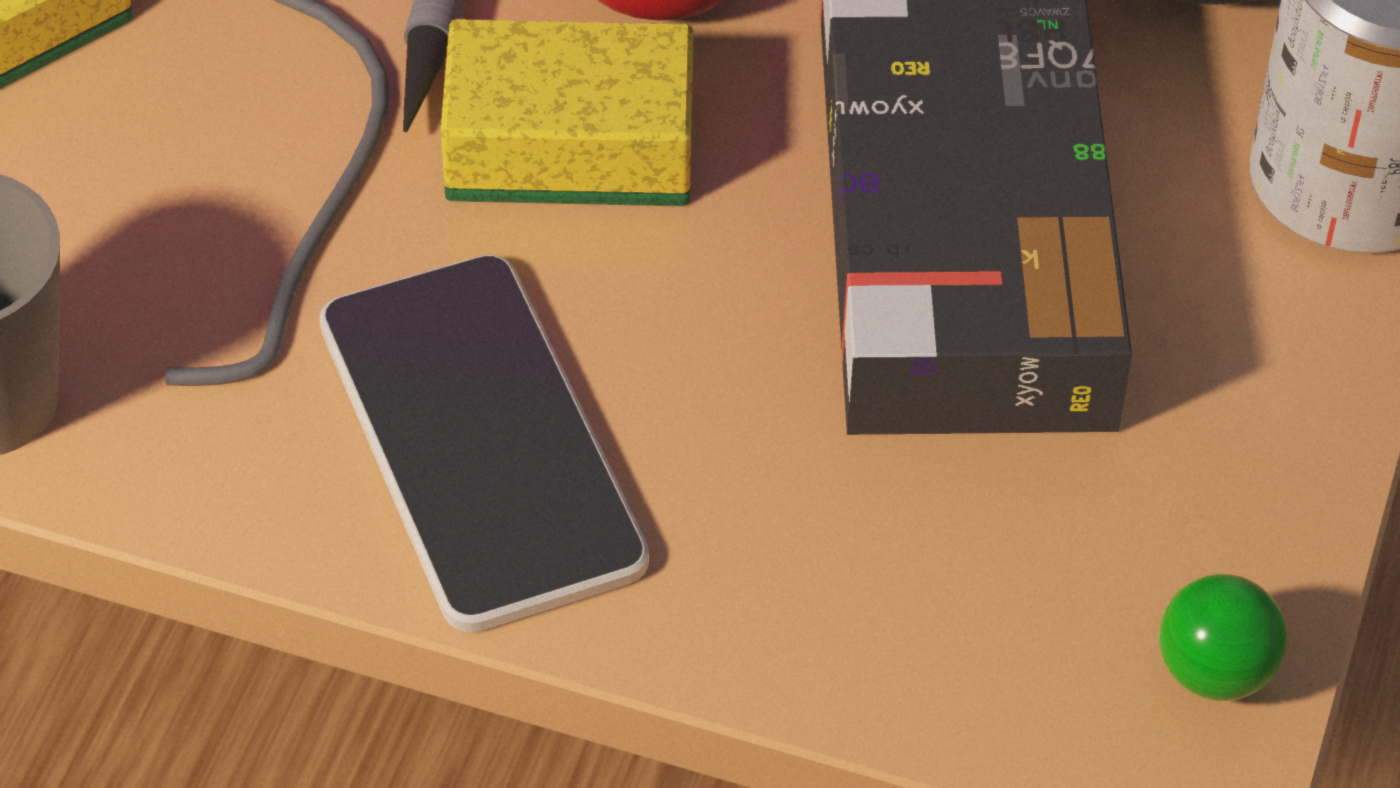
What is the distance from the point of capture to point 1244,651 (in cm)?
110.7

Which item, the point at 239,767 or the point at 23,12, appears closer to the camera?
the point at 23,12

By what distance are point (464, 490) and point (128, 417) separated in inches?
4.70

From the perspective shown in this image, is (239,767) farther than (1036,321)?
Yes

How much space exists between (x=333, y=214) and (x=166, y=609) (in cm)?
15.8

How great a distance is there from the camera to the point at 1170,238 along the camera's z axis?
125.6 cm

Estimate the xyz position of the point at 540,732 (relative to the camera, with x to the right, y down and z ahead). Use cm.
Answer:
(-8.4, 17.9, 190.4)

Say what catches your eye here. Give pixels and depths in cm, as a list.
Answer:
- box [972,218]: 120.3 cm

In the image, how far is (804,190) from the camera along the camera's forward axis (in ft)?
4.157

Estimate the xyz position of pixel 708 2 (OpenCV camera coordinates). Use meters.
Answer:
(0.003, -0.141, 1.291)

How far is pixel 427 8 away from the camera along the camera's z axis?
4.245 ft

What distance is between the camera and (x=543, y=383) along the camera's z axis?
1201 mm

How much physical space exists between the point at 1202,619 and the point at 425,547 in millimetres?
249

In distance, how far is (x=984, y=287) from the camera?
46.63 inches

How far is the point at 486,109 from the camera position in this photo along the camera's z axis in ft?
4.065

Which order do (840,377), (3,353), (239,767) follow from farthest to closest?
1. (239,767)
2. (840,377)
3. (3,353)

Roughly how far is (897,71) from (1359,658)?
2.610 ft

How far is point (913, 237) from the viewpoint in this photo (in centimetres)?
119.8
